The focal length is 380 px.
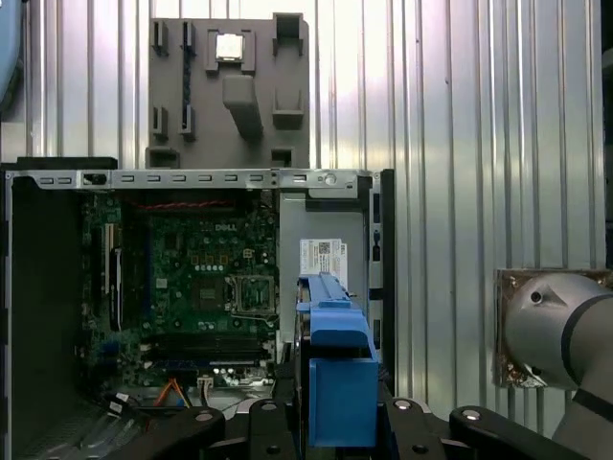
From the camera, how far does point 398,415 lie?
106 millimetres

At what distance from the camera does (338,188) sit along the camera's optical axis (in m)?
0.335

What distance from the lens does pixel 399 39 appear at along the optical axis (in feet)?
1.693

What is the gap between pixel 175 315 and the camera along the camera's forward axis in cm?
47.9

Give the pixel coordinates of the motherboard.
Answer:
(206, 278)

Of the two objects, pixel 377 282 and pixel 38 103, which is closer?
pixel 377 282

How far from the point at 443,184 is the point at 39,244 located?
482mm

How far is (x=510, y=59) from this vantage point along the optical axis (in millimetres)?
523

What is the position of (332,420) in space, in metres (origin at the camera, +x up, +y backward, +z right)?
(-0.055, -0.112, 0.008)

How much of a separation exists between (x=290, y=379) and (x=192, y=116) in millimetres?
418

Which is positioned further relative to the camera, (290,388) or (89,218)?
(89,218)

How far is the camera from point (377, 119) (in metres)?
0.513

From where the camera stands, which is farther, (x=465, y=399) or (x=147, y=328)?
(x=465, y=399)

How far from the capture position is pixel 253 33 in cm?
49.3

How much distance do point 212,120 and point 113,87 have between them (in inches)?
5.49

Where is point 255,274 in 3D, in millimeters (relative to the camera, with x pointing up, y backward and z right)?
(-51, -482, -62)

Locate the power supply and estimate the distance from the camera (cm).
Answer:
(330,225), 34.7 cm

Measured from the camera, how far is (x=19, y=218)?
33.8 centimetres

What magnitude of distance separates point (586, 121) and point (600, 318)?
11.53 inches
